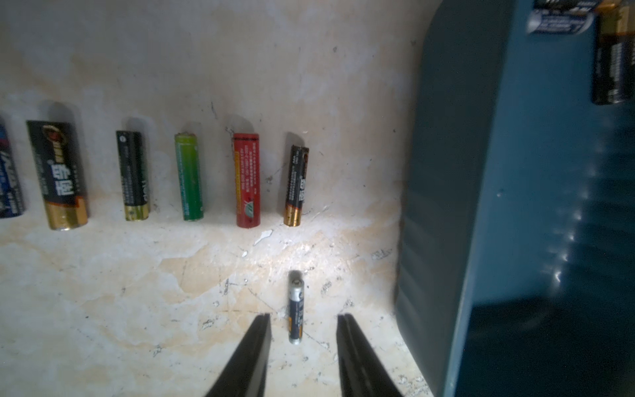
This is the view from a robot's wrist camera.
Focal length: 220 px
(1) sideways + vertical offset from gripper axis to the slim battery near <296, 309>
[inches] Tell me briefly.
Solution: Shift 0.3 inches to the left and 1.4 inches down.
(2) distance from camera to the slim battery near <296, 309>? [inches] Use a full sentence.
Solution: The distance between the camera and the slim battery near <296, 309> comes out to 5.6 inches.
